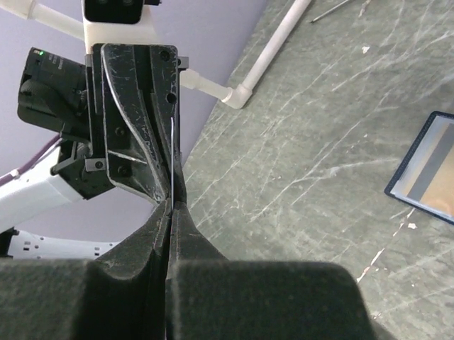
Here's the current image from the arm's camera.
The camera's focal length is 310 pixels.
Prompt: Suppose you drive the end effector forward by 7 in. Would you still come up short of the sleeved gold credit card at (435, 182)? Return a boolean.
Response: false

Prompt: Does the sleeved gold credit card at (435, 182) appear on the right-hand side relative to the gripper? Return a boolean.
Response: true

